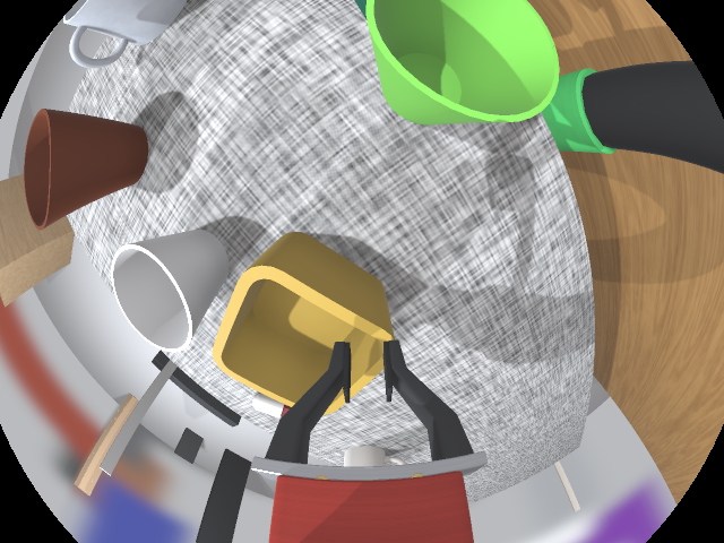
**How far does the plug at [269, 405] lie from the point of view of this shot? Use centimetres. Answer in JSON.**
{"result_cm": 25.6}

**Depth reading at the bin at [298, 328]? Use centimetres. Answer in JSON.**
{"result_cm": 21.9}

**depth of point [292, 58]
Use centimetres. Answer in JSON.**
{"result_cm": 12.9}

**Depth to the cup at [155, 291], please. Use centimetres. Answer in JSON.**
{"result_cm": 15.7}

**Which is at a greater distance from the camera, point [131, 336] or point [368, 394]? Answer in JSON.**
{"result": "point [131, 336]"}

